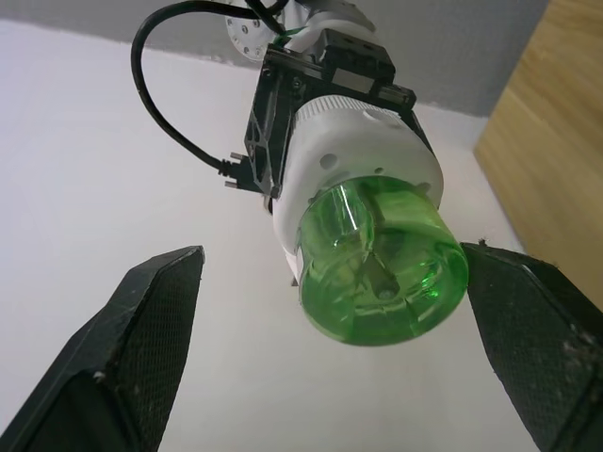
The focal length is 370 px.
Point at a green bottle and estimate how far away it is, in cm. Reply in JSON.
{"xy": [382, 265], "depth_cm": 9.8}
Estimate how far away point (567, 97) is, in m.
0.378
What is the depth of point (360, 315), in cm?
10.4
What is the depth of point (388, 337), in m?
0.106
